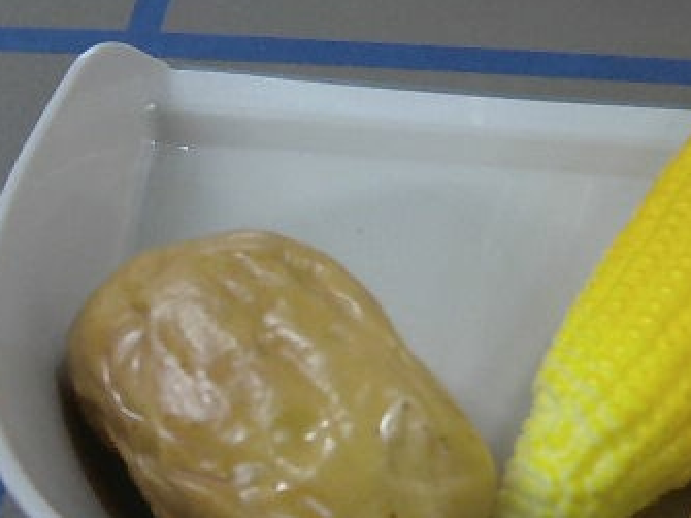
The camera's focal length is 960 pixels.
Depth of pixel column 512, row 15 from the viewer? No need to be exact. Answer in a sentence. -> The range from the camera to pixel column 512, row 15 is 28 cm.
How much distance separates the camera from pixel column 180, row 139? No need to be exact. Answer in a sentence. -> The camera's distance to pixel column 180, row 139 comes out to 26 cm.
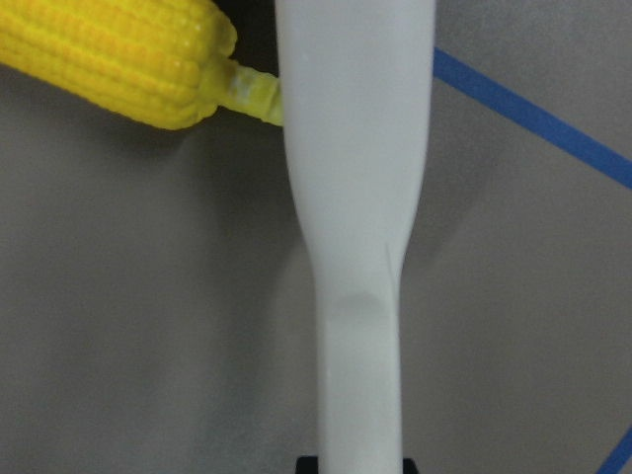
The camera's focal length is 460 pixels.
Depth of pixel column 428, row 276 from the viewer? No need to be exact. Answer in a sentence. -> The range from the camera to pixel column 428, row 276 is 20 cm.
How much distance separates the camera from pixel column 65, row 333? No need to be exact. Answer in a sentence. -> The camera's distance to pixel column 65, row 333 comes out to 21 cm.
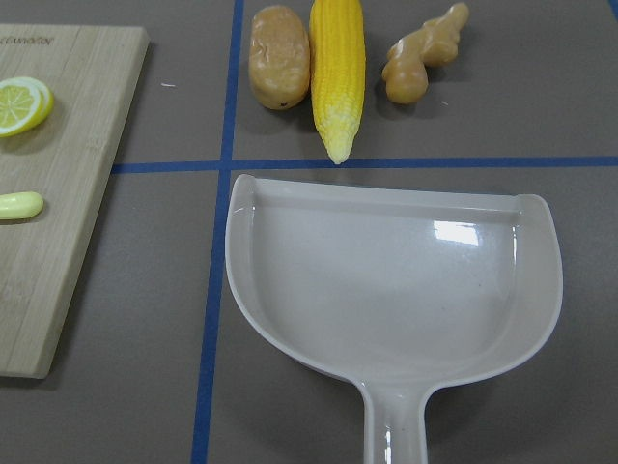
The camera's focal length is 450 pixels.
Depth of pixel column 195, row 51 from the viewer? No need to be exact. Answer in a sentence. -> The range from the camera to pixel column 195, row 51 is 44 cm.
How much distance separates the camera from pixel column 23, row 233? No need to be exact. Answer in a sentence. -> The camera's distance to pixel column 23, row 233 comes out to 34 cm.
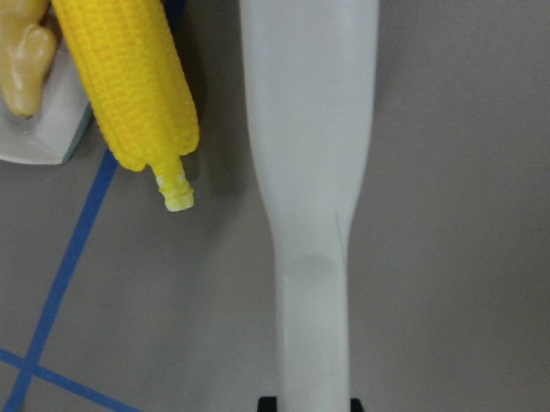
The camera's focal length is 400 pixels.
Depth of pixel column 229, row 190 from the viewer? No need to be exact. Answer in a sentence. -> The range from the camera to pixel column 229, row 190 is 25 cm.
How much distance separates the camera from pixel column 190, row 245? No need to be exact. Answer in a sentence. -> The camera's distance to pixel column 190, row 245 comes out to 26 cm.
